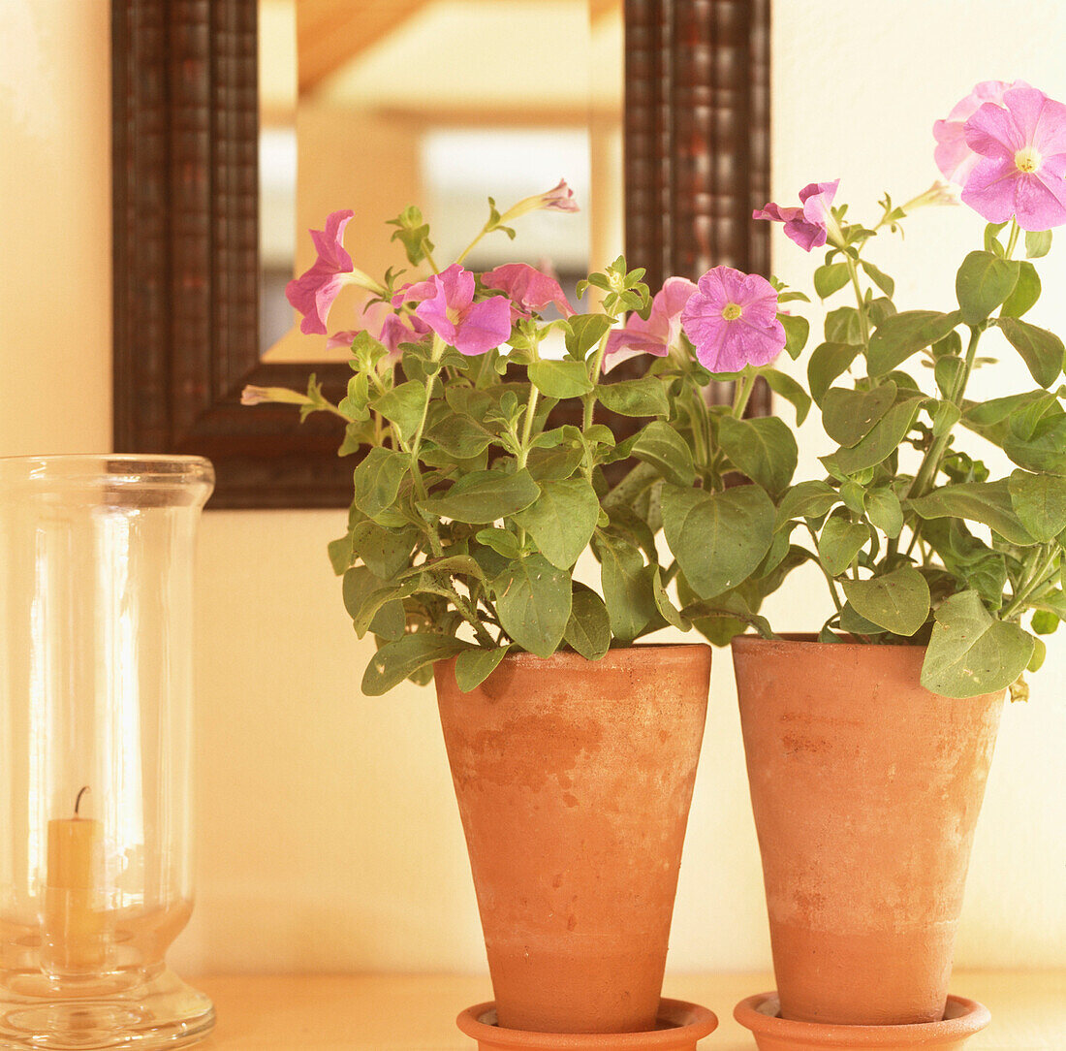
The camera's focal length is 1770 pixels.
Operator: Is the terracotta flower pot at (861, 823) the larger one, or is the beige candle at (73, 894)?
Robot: terracotta flower pot
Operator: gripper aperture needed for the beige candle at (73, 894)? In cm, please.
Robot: 2.4
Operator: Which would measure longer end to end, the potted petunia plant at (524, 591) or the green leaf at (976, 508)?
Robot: potted petunia plant
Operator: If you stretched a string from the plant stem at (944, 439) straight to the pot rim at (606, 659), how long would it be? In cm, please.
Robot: 19.5
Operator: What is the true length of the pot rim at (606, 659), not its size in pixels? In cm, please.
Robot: 13.0
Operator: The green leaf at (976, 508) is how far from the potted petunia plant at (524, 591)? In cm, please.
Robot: 21.0
